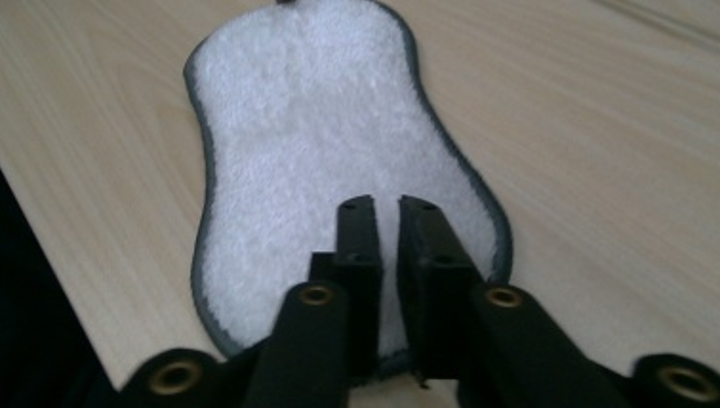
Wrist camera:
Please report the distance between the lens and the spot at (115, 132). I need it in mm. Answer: 179 mm
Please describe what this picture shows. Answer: A black two-fingered gripper is positioned over a white, fuzzy, hourglass-shaped pad with dark grey edging, which lies on a light wooden surface.
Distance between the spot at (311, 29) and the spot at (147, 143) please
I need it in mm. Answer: 86 mm
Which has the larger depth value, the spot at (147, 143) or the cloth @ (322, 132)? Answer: The spot at (147, 143)
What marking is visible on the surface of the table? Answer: A wood-grain pattern
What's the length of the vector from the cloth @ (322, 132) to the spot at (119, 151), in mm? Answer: 94 mm
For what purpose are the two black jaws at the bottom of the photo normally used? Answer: Gripping and picking up objects
